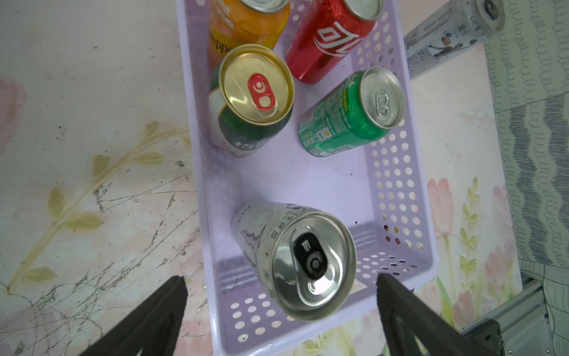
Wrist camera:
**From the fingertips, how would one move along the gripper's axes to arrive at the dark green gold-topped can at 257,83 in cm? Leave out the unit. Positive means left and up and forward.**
2, 8, 9

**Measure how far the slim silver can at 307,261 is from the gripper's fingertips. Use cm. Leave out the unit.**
2

